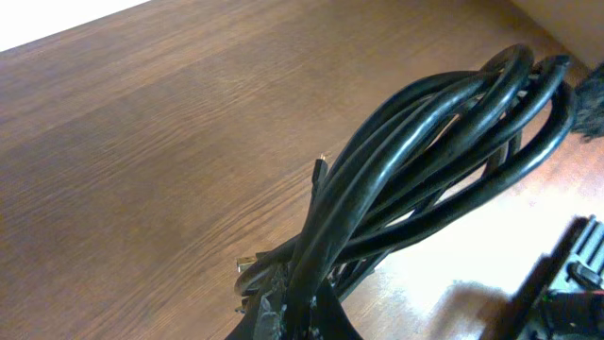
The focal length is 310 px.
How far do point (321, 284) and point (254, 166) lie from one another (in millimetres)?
370

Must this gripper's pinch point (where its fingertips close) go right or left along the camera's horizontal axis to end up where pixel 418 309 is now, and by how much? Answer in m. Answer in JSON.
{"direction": "right", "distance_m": 0.157}

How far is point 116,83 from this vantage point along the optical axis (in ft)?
1.455

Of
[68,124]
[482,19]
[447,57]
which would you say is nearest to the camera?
[68,124]

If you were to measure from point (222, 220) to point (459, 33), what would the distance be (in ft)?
1.999

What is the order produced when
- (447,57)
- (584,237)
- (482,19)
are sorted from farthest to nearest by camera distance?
(482,19), (447,57), (584,237)

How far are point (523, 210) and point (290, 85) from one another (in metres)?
0.438

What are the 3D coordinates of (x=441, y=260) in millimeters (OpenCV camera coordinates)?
(201, 130, 442)

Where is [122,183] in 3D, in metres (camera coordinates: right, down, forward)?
(-0.233, 0.017, 0.393)

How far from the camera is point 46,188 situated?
37.3cm

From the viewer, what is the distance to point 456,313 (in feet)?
1.370

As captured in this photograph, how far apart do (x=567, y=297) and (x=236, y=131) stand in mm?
501

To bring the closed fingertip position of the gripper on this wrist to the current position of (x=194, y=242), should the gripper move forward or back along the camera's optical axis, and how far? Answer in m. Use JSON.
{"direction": "forward", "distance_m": 0.289}

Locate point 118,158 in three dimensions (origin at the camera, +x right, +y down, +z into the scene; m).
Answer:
(-0.245, -0.016, 0.404)

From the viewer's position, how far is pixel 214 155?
1.418ft

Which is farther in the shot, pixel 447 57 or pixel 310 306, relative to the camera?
pixel 447 57

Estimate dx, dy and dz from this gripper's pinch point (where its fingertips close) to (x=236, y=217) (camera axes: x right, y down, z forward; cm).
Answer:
(-8.7, 2.9, 31.1)

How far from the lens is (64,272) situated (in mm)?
344

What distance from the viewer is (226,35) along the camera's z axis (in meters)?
0.515

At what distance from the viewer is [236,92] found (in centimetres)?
47.8

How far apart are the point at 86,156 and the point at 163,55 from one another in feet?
0.630

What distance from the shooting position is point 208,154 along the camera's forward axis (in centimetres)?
43.1

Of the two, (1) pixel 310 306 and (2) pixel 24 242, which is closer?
(1) pixel 310 306

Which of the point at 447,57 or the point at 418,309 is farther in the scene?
the point at 447,57

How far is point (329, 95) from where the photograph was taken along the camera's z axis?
511 millimetres

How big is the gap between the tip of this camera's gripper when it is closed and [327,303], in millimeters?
28

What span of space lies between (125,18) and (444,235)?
606mm
